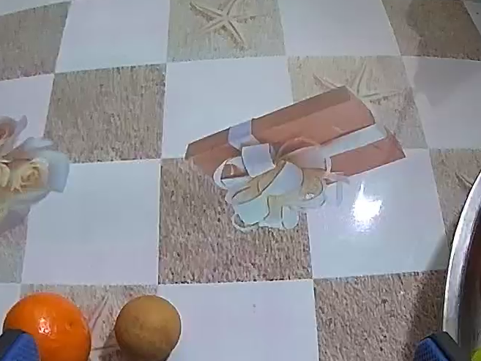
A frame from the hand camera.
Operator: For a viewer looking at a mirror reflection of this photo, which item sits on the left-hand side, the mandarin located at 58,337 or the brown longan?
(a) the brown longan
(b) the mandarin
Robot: a
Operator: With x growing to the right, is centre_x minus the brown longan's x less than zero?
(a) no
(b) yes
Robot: a
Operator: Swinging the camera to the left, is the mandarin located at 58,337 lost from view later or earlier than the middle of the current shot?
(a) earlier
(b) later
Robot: b
